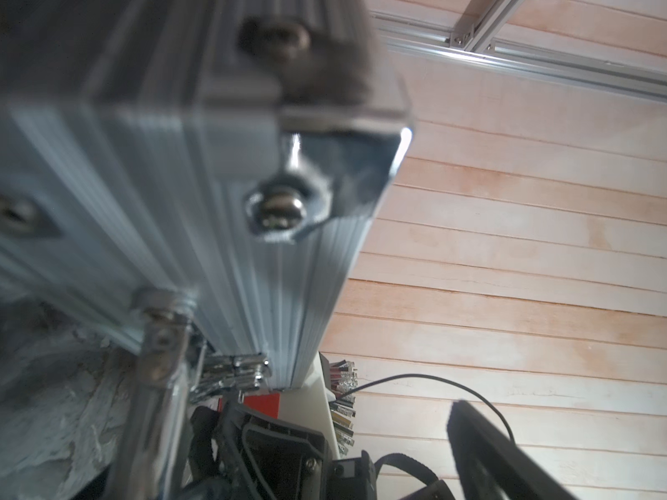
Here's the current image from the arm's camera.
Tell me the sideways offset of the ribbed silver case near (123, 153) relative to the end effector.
1.0 in to the left
